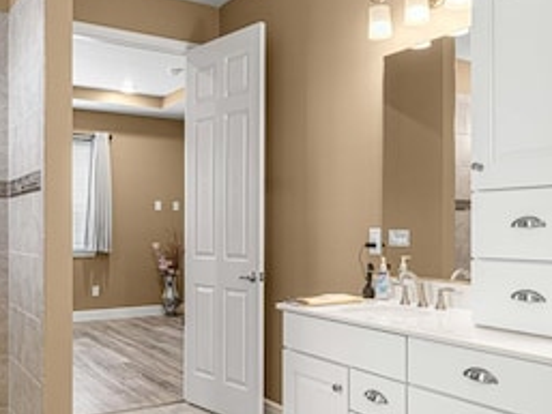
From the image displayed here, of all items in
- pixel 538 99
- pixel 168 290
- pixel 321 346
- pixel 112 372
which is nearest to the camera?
pixel 538 99

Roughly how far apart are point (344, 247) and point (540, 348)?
168cm

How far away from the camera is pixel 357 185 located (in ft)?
10.9

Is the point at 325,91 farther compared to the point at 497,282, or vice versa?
the point at 325,91

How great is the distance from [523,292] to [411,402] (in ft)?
1.68

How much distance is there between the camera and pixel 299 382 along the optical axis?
265 cm

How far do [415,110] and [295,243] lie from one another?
123 centimetres

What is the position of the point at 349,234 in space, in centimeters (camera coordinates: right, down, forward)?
(39, 15, 336)

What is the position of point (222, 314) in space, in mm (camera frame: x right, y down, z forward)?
(-340, 684, 3970)

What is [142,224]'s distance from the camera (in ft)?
27.4

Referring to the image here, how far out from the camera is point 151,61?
6229mm

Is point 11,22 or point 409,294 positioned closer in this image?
point 409,294

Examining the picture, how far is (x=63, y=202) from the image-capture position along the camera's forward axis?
2999 millimetres

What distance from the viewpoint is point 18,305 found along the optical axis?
137 inches

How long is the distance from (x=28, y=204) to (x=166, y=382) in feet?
6.98

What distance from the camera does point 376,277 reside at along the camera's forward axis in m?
3.00

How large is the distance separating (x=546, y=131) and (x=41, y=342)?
236cm

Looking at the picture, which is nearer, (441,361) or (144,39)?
(441,361)

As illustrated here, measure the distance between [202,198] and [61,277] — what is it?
1.37 metres

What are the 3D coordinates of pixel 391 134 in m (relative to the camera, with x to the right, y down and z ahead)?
(0.57, -0.35, 3.07)

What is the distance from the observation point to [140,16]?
14.1 ft

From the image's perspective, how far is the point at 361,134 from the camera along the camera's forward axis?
3.28 metres

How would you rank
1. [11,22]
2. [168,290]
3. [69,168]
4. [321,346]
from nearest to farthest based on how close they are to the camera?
[321,346] < [69,168] < [11,22] < [168,290]
